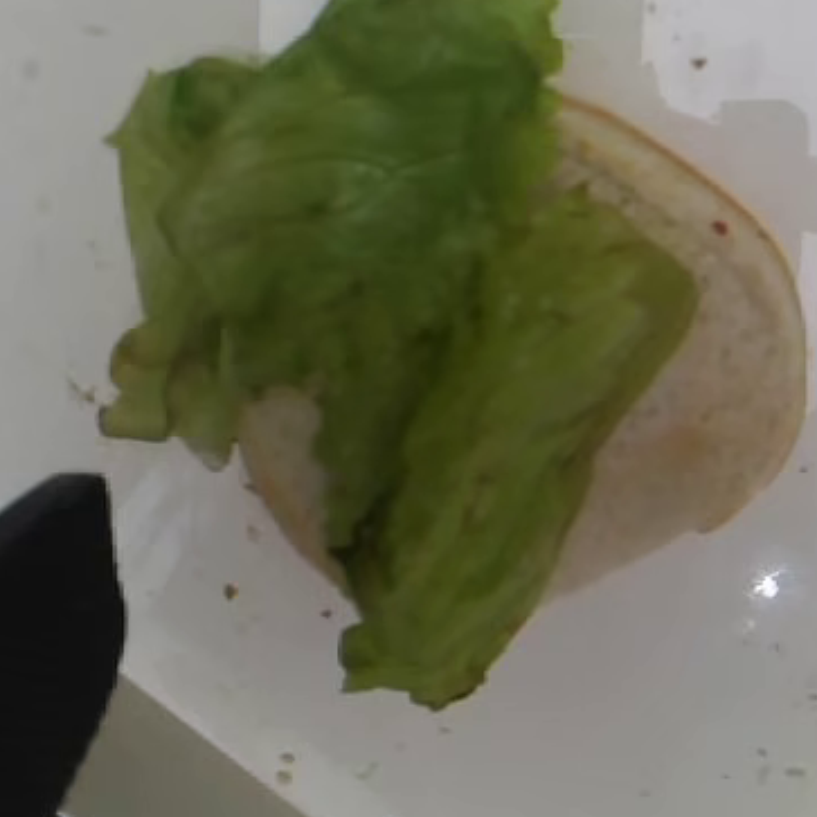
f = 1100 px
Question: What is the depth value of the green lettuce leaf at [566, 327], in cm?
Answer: roughly 14.8 centimeters

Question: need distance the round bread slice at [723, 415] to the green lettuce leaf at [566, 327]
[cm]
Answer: roughly 3.6 centimeters

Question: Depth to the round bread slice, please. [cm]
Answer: roughly 16.8 centimeters

